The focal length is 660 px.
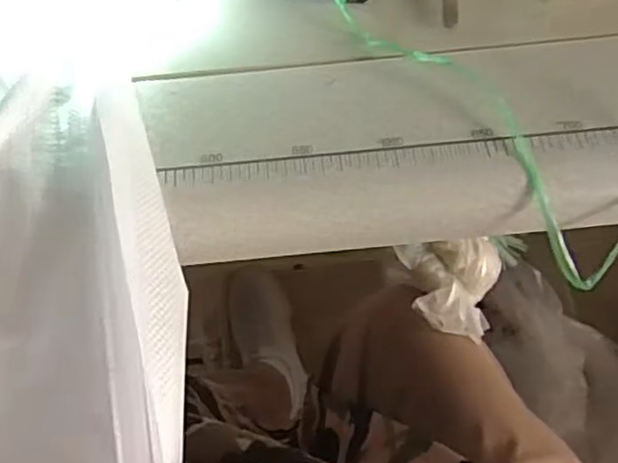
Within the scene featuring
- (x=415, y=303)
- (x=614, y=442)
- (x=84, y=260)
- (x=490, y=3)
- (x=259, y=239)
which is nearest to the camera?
(x=84, y=260)

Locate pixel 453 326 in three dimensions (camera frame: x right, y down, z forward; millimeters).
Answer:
(113, 74, 529)

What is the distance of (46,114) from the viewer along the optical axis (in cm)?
35.1

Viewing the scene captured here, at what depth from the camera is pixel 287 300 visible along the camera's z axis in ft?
3.023

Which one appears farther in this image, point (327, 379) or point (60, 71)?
point (327, 379)

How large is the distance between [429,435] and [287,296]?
1.555 feet

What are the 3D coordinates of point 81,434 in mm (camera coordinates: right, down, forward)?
(-95, 84, 277)

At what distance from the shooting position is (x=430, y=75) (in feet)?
1.264

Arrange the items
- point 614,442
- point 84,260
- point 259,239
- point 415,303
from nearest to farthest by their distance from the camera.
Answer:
point 84,260 < point 259,239 < point 415,303 < point 614,442

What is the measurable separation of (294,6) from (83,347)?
245 mm

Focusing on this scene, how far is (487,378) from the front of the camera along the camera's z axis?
499mm

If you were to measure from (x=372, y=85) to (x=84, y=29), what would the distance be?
17.3cm

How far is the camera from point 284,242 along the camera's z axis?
1.175 feet

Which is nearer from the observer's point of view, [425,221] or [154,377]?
[154,377]

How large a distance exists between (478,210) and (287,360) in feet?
1.798

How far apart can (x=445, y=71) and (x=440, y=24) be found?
3.8 cm

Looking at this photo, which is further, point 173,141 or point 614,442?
point 614,442

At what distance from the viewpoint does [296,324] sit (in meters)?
0.916

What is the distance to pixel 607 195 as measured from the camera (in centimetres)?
36.3

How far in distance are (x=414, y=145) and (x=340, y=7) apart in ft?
0.348

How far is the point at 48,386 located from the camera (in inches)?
11.35

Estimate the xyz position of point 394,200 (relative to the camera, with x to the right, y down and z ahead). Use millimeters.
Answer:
(45, -17, 358)

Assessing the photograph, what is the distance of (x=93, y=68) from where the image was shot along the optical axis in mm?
373
